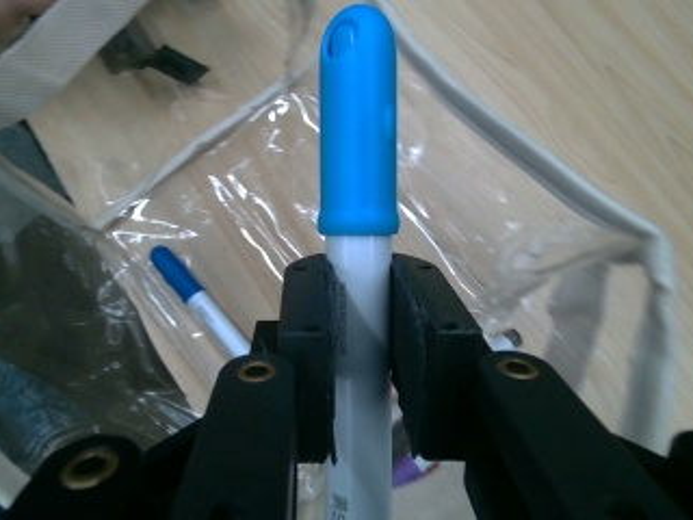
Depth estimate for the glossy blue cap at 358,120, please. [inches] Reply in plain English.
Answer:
Depth: 4 inches.
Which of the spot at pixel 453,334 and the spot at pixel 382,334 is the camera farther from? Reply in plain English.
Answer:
Looks like the spot at pixel 382,334.
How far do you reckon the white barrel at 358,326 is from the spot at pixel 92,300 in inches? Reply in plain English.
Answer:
Straight line: 12 inches.
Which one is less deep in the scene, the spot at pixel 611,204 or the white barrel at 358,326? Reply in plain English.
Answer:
The white barrel at 358,326 is the nearer one.
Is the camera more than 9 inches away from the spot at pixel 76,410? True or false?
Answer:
True
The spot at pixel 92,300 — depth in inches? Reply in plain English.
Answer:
Its depth is about 14 inches.
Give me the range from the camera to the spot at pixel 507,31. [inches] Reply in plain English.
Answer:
16 inches.
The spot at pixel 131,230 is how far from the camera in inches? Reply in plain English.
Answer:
It's about 13 inches away.
